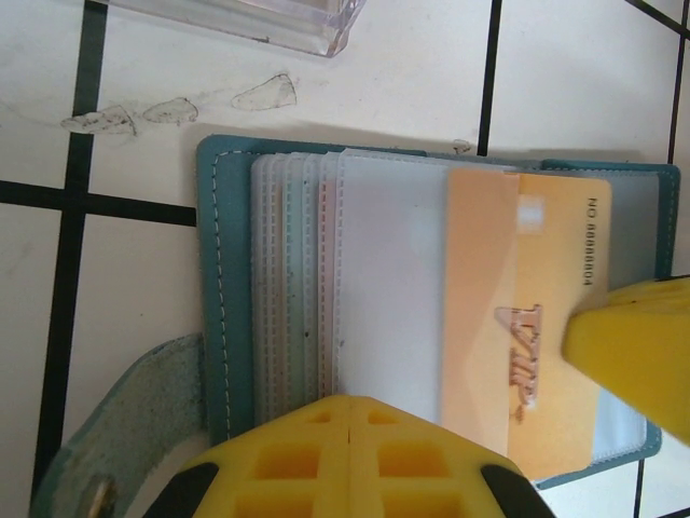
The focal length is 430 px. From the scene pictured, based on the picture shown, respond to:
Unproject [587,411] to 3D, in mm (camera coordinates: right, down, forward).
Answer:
(73, 45, 126)

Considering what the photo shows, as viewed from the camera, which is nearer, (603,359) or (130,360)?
(130,360)

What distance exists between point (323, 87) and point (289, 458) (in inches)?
3.16

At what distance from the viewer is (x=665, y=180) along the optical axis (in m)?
0.145

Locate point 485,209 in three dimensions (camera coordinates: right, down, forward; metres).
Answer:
(0.035, -0.013, 0.106)

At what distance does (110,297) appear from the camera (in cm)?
8.3

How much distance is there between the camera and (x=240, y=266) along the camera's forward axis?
88 mm

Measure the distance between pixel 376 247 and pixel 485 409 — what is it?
53mm

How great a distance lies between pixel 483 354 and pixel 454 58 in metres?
0.081

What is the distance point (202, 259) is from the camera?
3.39 inches

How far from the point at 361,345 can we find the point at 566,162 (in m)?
0.089

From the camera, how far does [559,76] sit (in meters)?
0.138

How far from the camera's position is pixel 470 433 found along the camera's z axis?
0.356ft

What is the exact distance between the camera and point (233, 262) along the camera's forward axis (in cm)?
8.7

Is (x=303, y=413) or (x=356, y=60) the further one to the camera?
(x=356, y=60)

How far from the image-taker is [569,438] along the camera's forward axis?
123 millimetres

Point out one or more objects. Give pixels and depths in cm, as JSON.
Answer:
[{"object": "slate-blue card holder", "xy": [228, 270], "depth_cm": 8.7}, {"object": "tan credit card", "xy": [539, 313], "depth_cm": 11.6}]

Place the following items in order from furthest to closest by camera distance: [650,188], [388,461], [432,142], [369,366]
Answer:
[650,188], [432,142], [369,366], [388,461]
